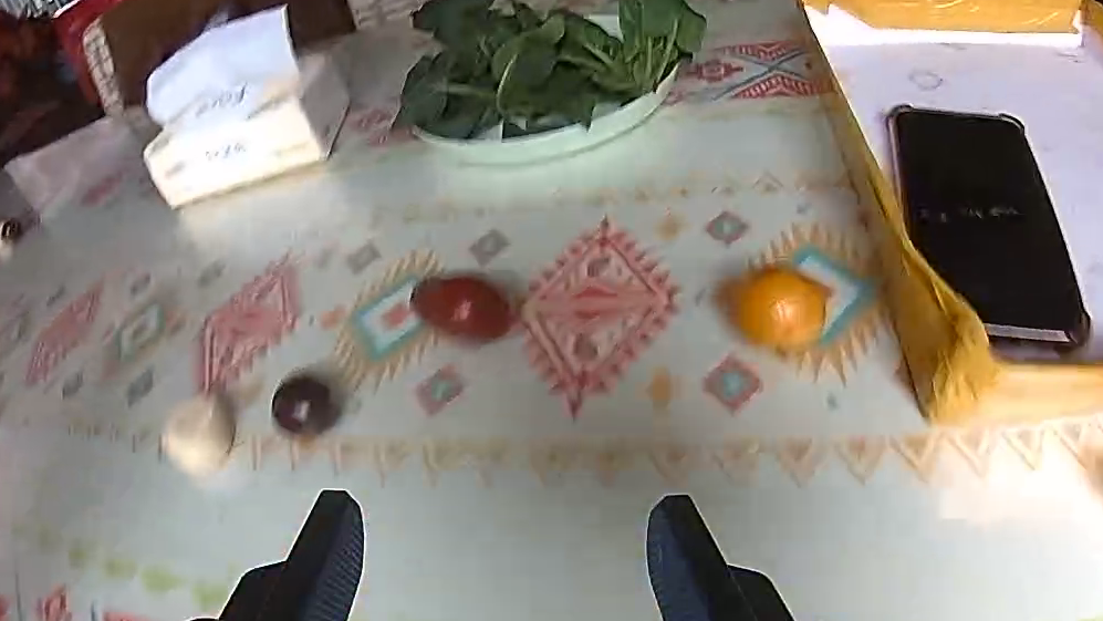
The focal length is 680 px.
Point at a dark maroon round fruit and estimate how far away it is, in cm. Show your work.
Pixel: (465, 303)
Edge pixels: (415, 288), (513, 323)
Apparent span = sqrt((513 - 415)^2 + (323 - 288)^2) = 104 px
Physical span ≈ 4.4 cm
Distance from the camera = focal length * physical span / apparent span = 680 * 4.4 / 104 = 28.8 cm
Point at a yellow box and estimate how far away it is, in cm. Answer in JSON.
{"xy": [963, 384], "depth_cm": 16.9}
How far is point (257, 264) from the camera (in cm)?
38.8
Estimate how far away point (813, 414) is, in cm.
21.5
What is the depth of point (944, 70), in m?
0.331
